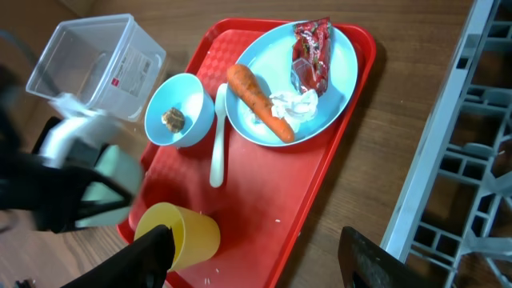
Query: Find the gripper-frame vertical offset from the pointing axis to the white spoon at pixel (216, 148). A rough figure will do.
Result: The gripper should go 9cm down.
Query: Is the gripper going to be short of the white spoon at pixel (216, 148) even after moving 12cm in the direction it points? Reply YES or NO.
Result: YES
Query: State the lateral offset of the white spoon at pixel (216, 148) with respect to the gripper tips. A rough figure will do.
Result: It's 6cm left.
